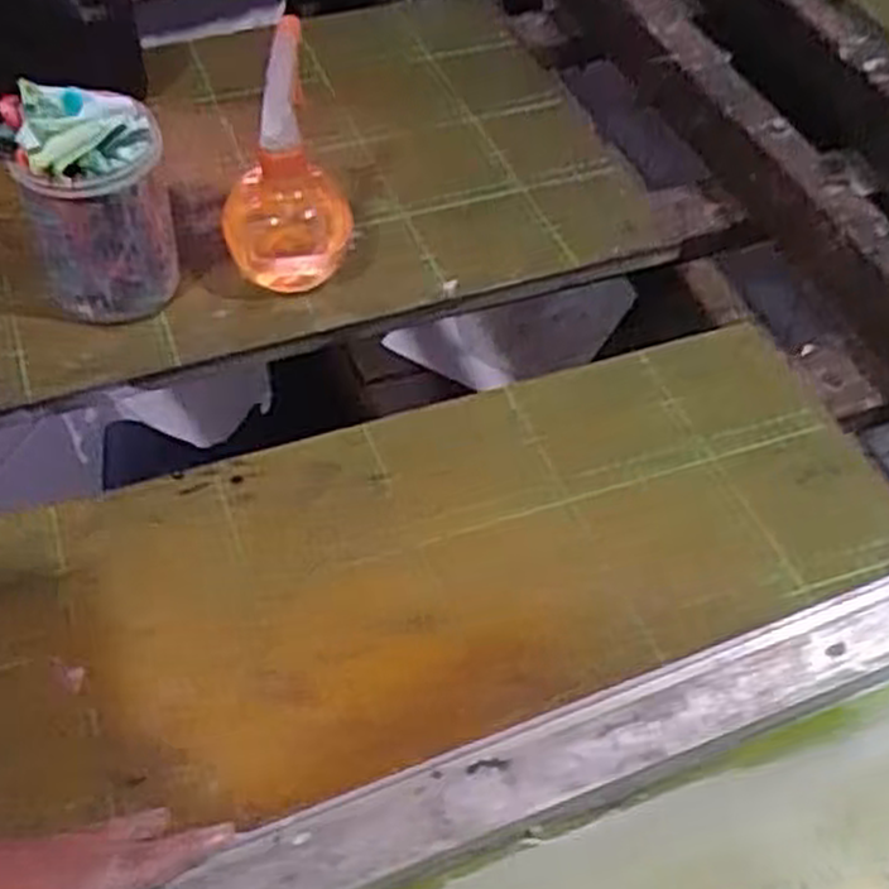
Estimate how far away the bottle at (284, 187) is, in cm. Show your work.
Opposite edges: (273, 29), (337, 270)
Real size ~ 17.3 cm
Size in the image = sqrt((337 - 273)**2 + (270 - 29)**2) = 249 px
Focal length ~ 1000 px
Depth = focal length * real size / size in the image = 1000 * 17.3 / 249 = 69.5 cm
